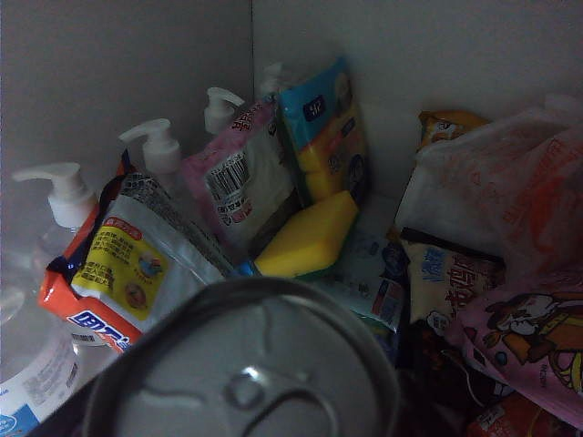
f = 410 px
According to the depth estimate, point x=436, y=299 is 0.327 m from the camera.
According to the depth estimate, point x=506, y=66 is 0.374 m from the camera.
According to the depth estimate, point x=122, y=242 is 0.252 m from the camera.
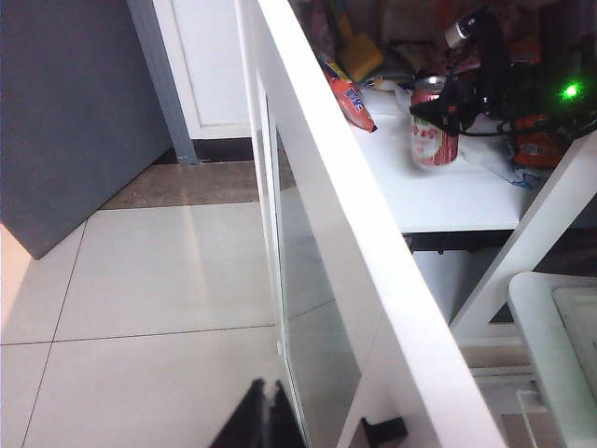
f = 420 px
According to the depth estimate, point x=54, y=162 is 1.085 m from the camera.
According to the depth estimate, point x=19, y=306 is 1.100 m from the camera.
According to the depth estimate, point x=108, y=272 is 1.165 m from the camera.
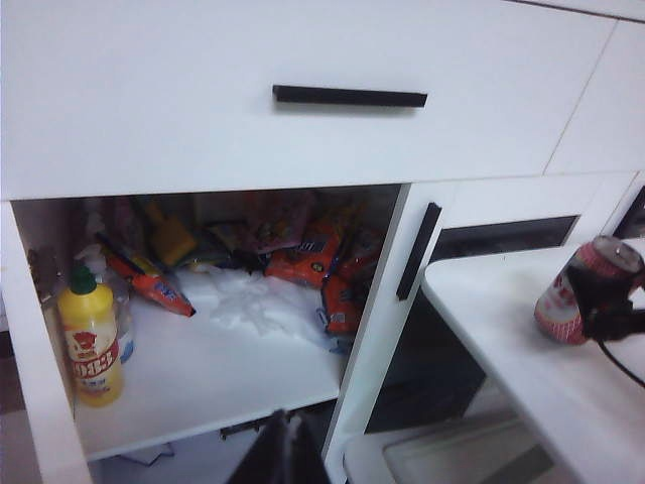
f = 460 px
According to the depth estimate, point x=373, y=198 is 0.962 m from the camera.
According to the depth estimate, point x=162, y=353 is 0.745 m from the camera.
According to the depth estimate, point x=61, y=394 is 0.231 m from the camera.
